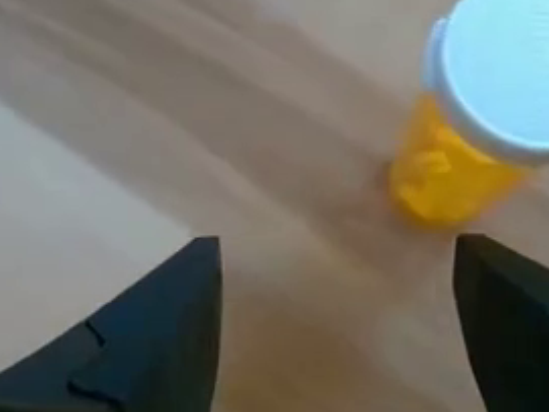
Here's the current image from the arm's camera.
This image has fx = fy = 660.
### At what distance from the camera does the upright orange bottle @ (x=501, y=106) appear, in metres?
Approximately 0.081 m

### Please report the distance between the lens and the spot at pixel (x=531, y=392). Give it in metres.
Approximately 0.081 m

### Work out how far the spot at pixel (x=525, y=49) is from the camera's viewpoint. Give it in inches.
Approximately 3.2 in

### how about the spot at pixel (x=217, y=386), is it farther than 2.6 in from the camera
Yes

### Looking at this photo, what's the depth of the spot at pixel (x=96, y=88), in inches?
Approximately 5.8 in

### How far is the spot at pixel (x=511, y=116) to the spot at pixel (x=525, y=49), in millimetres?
Approximately 10 mm

